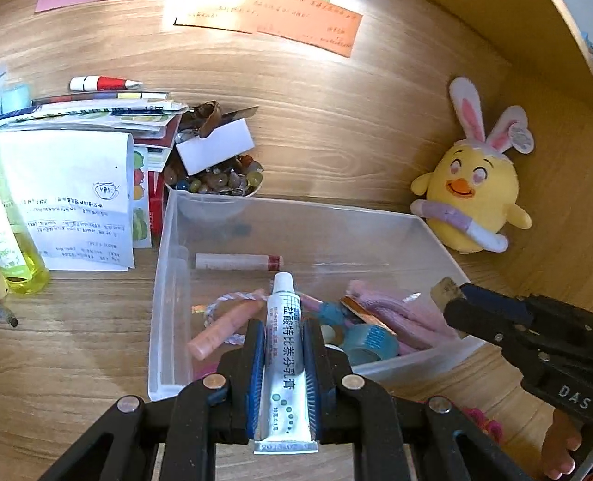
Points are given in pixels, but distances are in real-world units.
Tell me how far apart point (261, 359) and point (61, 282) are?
0.223 meters

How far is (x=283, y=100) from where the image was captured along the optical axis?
0.316 metres

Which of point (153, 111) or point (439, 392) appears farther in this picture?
point (439, 392)

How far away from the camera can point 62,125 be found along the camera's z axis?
5.13 inches

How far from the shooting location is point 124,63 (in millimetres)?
220

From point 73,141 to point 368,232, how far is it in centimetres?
27.4

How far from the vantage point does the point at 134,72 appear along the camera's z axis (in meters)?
0.232

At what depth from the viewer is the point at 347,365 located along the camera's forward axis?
0.087 metres

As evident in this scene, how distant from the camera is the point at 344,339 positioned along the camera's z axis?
18.3 cm

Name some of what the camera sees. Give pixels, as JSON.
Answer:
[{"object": "clear bin", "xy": [174, 254]}]

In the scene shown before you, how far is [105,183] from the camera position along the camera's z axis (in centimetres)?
16.2

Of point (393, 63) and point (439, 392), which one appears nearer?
point (439, 392)

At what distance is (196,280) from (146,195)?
0.090 metres

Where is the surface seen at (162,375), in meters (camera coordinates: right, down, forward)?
(-0.057, 0.057, 0.102)

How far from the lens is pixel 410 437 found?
6.0cm

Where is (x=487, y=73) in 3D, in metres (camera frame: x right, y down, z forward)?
(0.327, -0.291, 0.341)

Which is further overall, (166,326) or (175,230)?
(175,230)

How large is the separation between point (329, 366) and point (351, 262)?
23.4 centimetres
